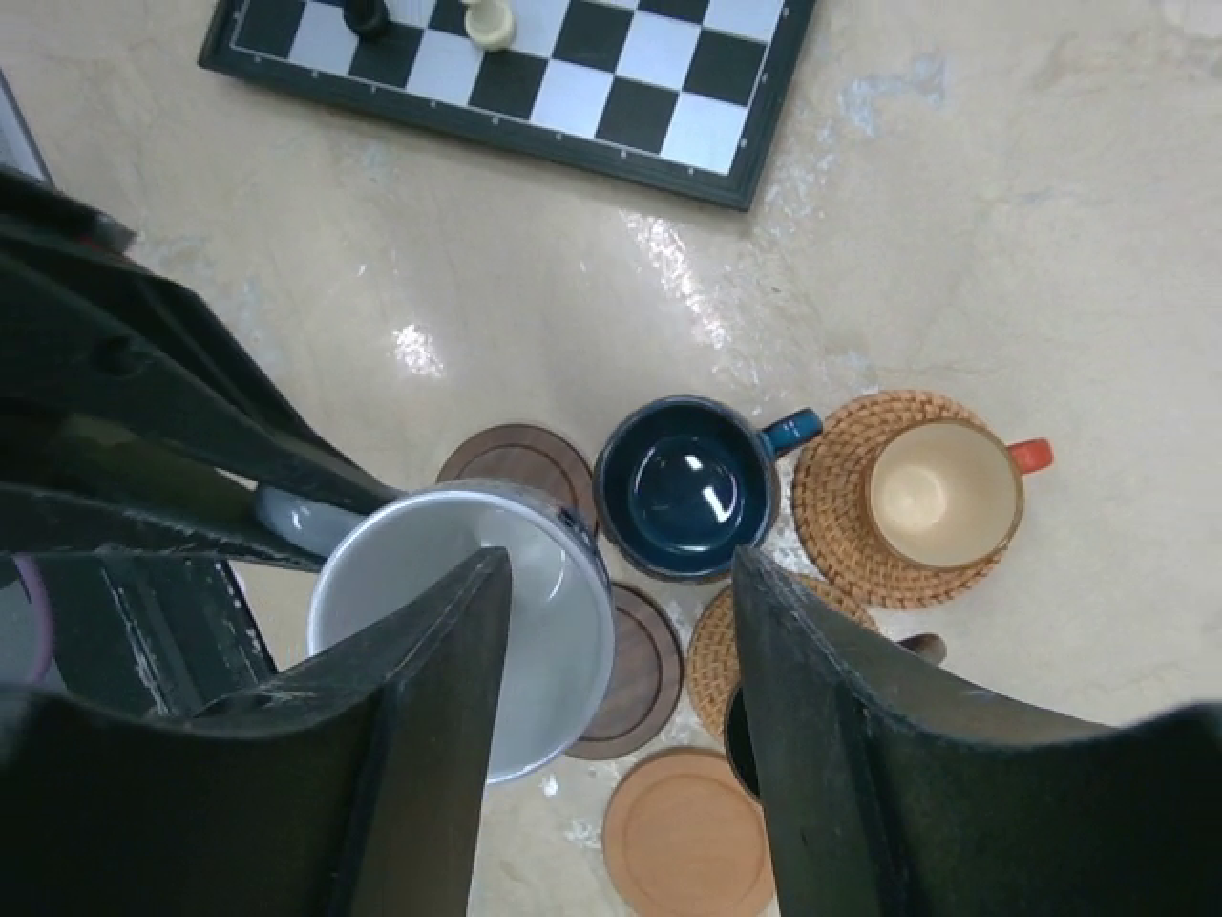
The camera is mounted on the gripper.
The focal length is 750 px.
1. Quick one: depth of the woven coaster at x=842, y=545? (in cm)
Relative to the camera, the woven coaster at x=842, y=545 sits at a depth of 36.9 cm.
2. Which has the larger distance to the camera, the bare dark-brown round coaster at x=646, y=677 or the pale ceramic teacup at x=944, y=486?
Of the bare dark-brown round coaster at x=646, y=677 and the pale ceramic teacup at x=944, y=486, the camera is farther from the bare dark-brown round coaster.
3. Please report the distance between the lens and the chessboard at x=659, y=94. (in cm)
From the viewpoint of this photo, the chessboard at x=659, y=94 is 37.8 cm away.
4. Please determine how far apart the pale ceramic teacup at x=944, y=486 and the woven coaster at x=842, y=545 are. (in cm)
The distance of the pale ceramic teacup at x=944, y=486 from the woven coaster at x=842, y=545 is about 6.9 cm.
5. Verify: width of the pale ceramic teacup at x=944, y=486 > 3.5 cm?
yes
